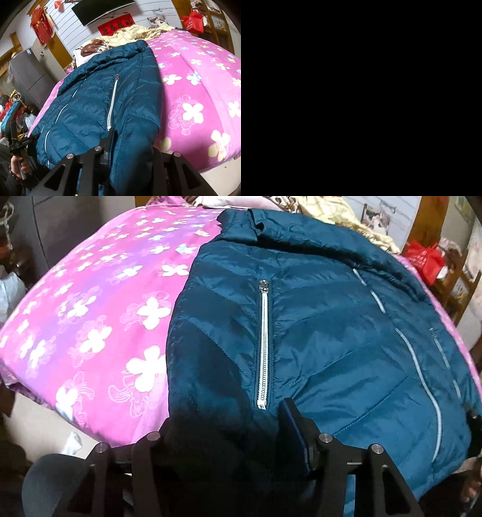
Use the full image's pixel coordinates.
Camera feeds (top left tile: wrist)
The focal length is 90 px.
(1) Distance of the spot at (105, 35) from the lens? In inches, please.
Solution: 36.4 in.
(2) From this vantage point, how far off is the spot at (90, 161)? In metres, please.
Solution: 0.062 m.
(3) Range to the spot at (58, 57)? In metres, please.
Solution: 1.247 m.
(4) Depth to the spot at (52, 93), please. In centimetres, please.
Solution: 80.6 cm.
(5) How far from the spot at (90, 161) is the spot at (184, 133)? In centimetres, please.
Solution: 11.3 cm.
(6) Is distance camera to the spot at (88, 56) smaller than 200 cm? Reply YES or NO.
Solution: YES.
